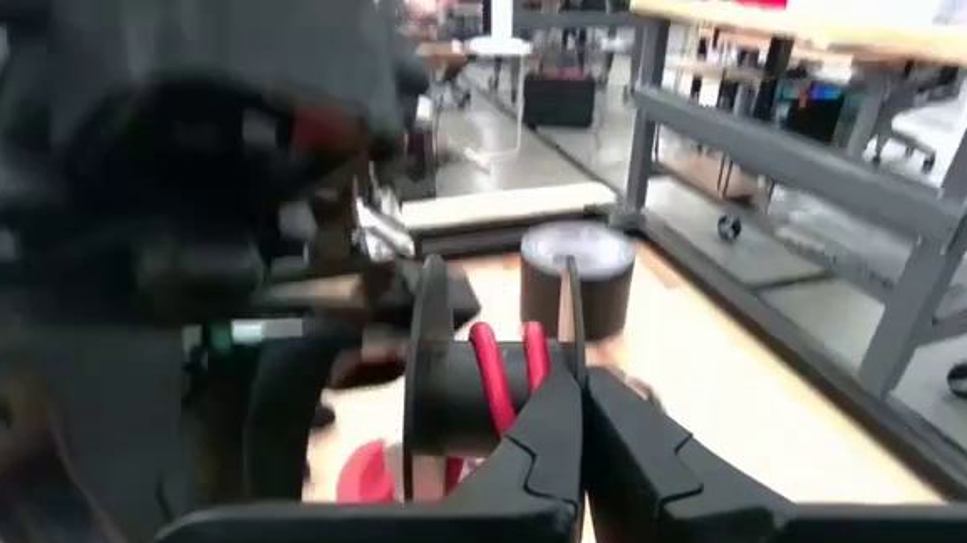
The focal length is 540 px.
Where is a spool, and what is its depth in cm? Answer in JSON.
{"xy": [587, 242], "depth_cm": 52.4}
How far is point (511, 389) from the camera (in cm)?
11.4
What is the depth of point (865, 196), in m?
1.220
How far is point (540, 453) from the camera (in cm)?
6.8
